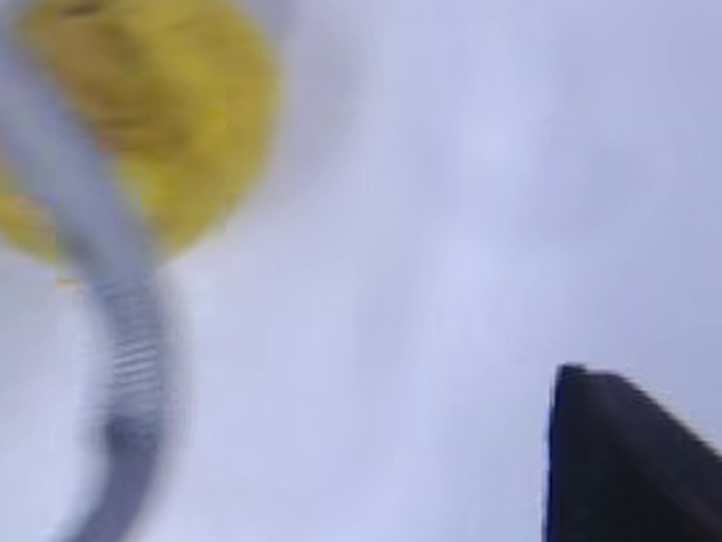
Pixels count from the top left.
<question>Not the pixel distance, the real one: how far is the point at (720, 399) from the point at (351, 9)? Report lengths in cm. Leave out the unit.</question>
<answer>12.8</answer>
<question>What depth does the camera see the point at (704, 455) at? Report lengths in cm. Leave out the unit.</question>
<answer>10.4</answer>
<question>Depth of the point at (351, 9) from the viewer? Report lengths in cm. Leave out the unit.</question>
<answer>32.5</answer>
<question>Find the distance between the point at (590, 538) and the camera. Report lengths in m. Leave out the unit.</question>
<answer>0.110</answer>
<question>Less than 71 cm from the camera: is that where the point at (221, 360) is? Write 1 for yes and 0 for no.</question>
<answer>1</answer>
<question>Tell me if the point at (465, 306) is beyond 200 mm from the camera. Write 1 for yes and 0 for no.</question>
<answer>1</answer>
